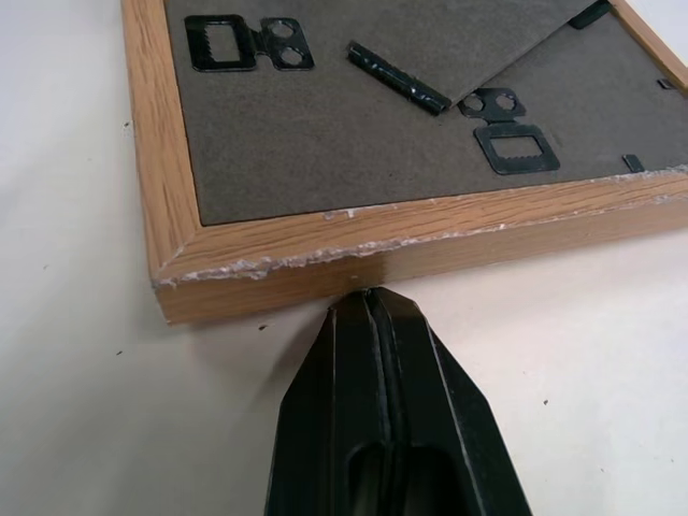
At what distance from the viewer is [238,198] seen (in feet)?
0.266

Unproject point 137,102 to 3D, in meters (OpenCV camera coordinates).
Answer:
(-0.043, -0.033, 0.090)

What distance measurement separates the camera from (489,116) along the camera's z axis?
11.4cm

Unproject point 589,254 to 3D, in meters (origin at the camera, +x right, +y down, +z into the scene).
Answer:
(0.075, -0.001, 0.125)

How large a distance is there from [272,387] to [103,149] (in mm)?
79

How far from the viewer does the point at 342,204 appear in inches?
3.34

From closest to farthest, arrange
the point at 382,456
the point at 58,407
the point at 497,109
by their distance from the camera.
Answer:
the point at 382,456 < the point at 58,407 < the point at 497,109

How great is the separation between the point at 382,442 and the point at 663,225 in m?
0.118

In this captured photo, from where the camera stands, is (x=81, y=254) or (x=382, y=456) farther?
(x=81, y=254)

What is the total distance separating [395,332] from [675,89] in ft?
0.472

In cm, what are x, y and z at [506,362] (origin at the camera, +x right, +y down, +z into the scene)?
(4.2, 2.6, 10.6)

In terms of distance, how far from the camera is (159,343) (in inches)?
3.65

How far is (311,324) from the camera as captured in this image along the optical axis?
0.098m

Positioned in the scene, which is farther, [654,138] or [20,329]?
[654,138]

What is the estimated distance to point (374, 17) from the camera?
4.92 inches

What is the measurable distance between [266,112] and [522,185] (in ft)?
0.205

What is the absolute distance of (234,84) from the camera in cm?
10.0

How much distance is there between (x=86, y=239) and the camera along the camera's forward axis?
0.330 ft

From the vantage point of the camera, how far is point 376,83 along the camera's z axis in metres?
0.110

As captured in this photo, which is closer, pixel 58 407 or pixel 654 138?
pixel 58 407

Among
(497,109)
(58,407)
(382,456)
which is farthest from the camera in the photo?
(497,109)

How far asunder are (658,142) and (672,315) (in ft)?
0.167

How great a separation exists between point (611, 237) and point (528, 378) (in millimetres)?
50
